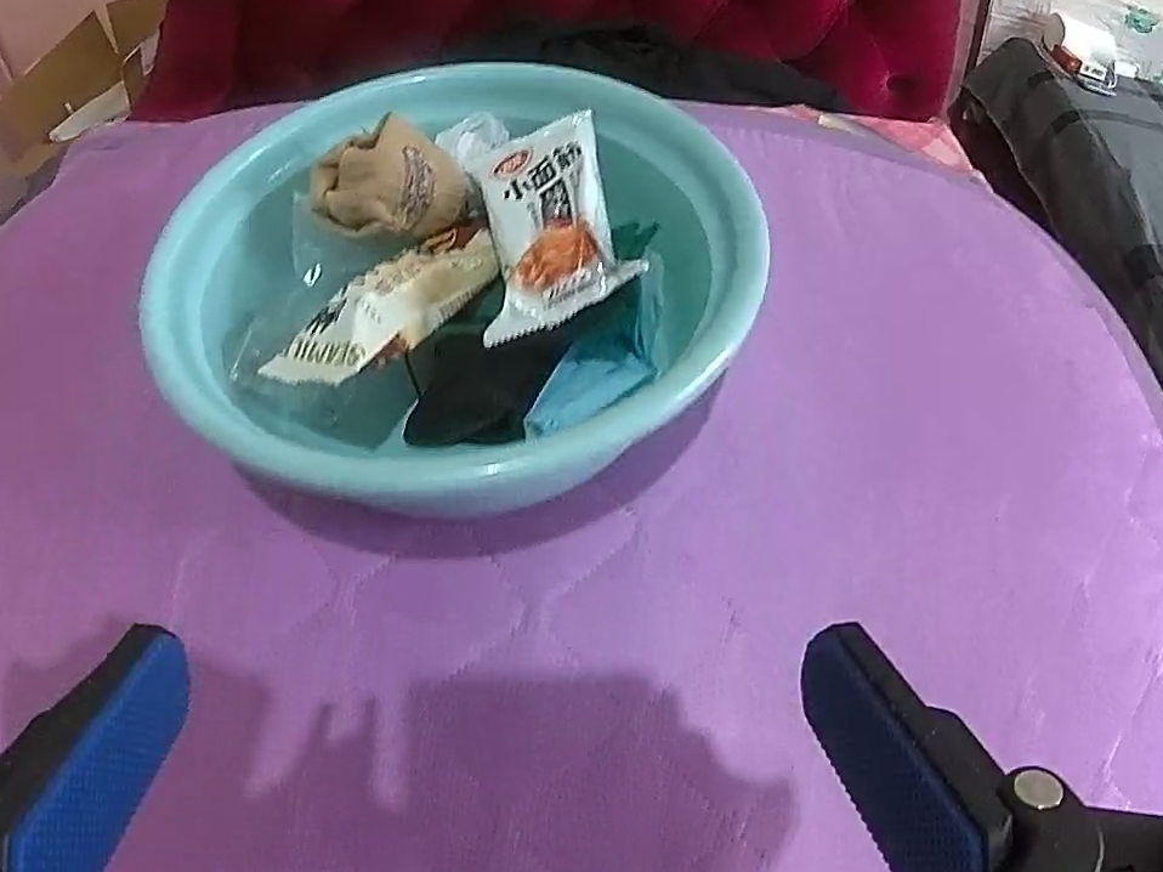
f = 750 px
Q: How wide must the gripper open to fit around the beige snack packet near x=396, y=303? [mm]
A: 39
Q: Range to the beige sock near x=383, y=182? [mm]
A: 329
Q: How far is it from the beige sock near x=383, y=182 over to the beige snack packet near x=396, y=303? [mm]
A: 62
